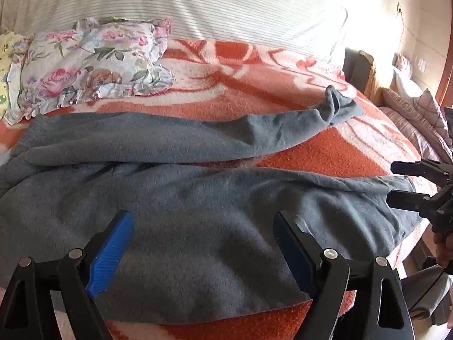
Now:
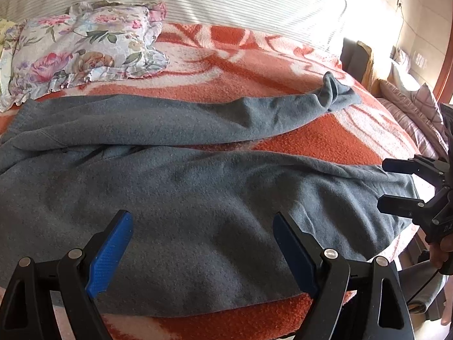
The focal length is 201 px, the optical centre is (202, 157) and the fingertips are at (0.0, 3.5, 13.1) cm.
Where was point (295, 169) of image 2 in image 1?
[297, 184]
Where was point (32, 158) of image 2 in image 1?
[44, 172]
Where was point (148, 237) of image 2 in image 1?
[157, 250]
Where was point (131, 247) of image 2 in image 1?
[141, 259]
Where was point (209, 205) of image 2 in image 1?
[214, 220]
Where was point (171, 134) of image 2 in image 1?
[178, 152]
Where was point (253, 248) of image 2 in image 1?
[256, 260]
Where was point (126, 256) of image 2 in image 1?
[136, 267]
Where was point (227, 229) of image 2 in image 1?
[231, 242]
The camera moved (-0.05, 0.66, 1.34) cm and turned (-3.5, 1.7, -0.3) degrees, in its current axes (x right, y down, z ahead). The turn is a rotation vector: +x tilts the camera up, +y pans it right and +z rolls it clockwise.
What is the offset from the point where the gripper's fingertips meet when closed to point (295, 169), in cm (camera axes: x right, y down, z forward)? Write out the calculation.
Match in image 1: (297, 184)
Lens distortion: small
Corrected for the turn = (297, 184) rotated by (3.5, -1.7, 0.3) degrees = (289, 172)
Parallax in x = 289 - 295 = -6 px, too small to triangulate
Depth ≈ 24.4 cm
Right of the camera ≈ 12.2 cm
Down from the camera ≈ 1.5 cm
Offset = (right, down, depth) - fingertips = (12.2, 1.5, 24.4) - (0.0, 3.5, 13.1) = (12.2, -2.0, 11.3) cm
Between the fingers? no
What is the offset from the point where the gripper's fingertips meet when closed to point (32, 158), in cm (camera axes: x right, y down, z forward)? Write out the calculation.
Match in image 1: (44, 172)
Lens distortion: too large to triangulate
Depth ≈ 21.1 cm
Right of the camera ≈ -24.3 cm
Down from the camera ≈ 0.1 cm
Offset = (right, down, depth) - fingertips = (-24.3, 0.1, 21.1) - (0.0, 3.5, 13.1) = (-24.3, -3.4, 8.0) cm
Between the fingers? no
